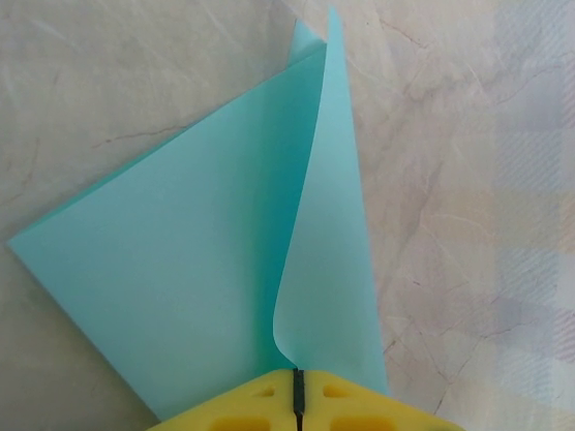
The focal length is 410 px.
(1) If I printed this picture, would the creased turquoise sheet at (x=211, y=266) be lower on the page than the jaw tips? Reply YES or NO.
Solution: NO.
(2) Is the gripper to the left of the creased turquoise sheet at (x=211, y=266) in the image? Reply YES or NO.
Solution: NO.
